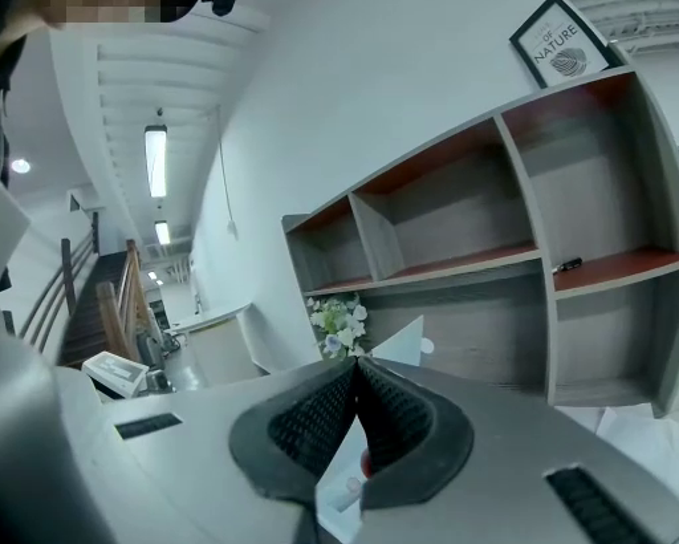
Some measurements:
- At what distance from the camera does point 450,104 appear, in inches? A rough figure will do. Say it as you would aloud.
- Twelve inches
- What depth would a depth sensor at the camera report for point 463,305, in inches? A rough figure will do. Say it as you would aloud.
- Sixteen inches
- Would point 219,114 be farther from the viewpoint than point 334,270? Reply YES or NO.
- YES
